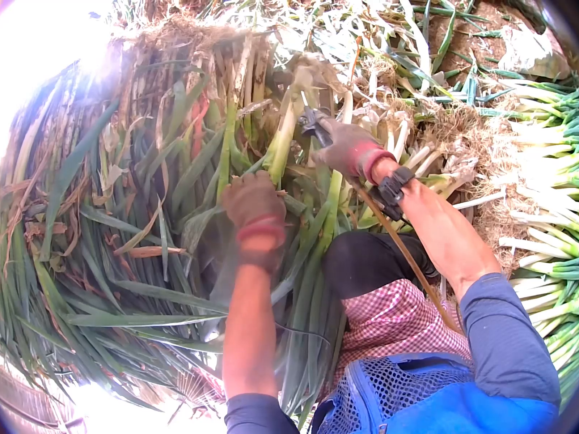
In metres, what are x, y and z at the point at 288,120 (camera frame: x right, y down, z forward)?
(-0.001, -0.214, 0.457)

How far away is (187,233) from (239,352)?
0.236 m

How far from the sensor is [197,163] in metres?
0.395

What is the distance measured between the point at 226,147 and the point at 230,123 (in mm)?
51

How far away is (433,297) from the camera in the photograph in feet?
1.024

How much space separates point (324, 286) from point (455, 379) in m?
0.295

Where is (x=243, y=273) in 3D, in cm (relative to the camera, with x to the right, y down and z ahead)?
(-6.4, 7.9, 30.0)

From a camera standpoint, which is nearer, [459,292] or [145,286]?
[459,292]

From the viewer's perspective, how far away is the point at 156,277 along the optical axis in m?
0.420

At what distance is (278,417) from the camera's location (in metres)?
0.181

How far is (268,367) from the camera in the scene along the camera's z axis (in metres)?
0.256

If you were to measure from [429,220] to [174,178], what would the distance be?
0.468m

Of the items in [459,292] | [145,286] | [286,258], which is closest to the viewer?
[459,292]

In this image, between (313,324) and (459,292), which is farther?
(313,324)

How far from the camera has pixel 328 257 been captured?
35.8 cm

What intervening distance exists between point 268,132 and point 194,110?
0.679 feet

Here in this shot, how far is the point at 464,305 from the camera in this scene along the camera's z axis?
194 mm

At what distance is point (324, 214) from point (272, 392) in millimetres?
328

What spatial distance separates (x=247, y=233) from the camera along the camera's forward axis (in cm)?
33.0

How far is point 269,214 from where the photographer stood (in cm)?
33.5

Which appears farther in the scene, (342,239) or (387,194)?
(342,239)

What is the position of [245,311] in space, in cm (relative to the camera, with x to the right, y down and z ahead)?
(-5.9, 12.6, 27.2)

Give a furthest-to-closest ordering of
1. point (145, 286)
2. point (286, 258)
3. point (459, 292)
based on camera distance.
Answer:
point (286, 258) > point (145, 286) > point (459, 292)
